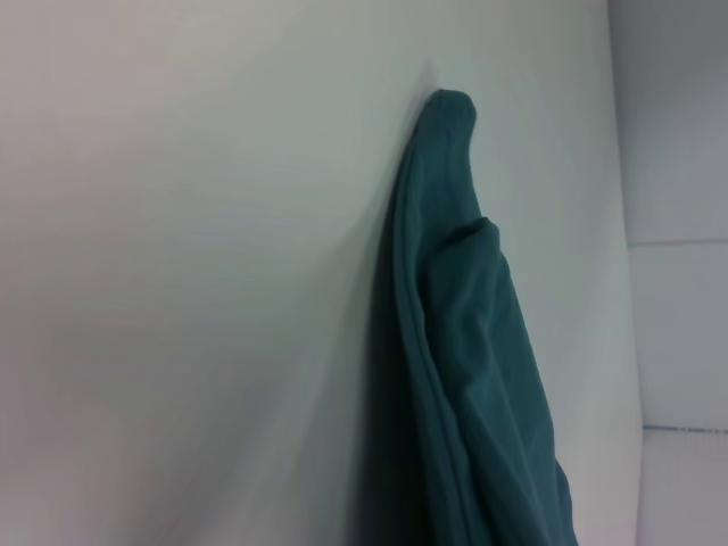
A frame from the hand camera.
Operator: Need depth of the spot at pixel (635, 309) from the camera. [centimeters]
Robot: Roughly 103.7 centimeters from the viewpoint.
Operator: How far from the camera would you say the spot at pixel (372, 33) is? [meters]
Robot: It's 0.231 meters away.
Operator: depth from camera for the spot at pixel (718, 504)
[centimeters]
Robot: 102.1 centimeters, roughly.
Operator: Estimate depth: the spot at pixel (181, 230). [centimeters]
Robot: Roughly 14.3 centimeters.
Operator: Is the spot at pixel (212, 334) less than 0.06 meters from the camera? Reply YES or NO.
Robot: NO.
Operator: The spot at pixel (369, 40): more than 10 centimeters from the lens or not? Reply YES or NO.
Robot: YES.
